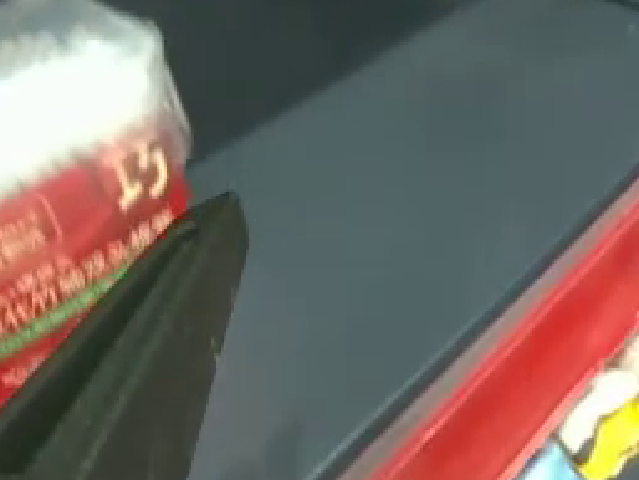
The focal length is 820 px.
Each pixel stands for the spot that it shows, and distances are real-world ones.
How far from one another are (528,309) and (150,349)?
17.1cm

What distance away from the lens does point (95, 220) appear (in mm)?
234

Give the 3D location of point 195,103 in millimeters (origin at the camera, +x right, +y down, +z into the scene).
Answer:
(-51, -58, 376)

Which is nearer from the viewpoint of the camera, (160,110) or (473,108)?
(160,110)

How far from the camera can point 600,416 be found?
2.164ft

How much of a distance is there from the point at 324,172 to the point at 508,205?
0.074 meters

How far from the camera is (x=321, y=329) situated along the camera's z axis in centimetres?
25.7

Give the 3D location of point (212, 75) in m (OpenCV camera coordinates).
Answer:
(-0.046, -0.074, 0.393)

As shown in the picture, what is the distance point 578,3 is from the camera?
399mm

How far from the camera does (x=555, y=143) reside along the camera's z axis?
0.310 metres

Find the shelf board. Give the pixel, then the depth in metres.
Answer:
(453, 125), 0.330 metres

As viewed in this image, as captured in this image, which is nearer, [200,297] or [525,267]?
[200,297]

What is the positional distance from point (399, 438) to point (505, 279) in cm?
6.6

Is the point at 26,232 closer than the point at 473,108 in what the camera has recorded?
Yes

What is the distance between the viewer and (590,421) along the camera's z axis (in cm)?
65.3

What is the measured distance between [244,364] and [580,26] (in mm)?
239

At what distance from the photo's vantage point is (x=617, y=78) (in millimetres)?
340

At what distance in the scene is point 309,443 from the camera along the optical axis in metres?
0.225
